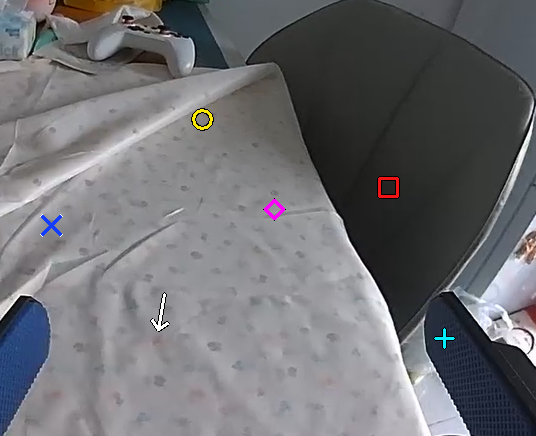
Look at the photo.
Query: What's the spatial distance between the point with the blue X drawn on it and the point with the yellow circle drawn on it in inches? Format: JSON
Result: {"result_in": 9.6}
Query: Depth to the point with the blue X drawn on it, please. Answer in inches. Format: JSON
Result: {"result_in": 13.7}
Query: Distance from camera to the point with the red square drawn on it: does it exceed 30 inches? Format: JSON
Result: {"result": false}
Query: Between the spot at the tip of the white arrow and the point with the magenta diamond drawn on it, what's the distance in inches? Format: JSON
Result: {"result_in": 7.1}
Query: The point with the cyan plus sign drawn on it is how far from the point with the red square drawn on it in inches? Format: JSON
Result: {"result_in": 21.9}
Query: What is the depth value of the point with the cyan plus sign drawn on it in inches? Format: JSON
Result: {"result_in": 4.1}
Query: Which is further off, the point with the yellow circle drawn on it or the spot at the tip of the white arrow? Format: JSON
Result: {"result": "point with the yellow circle drawn on it"}
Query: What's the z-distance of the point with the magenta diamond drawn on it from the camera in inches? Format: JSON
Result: {"result_in": 17.5}
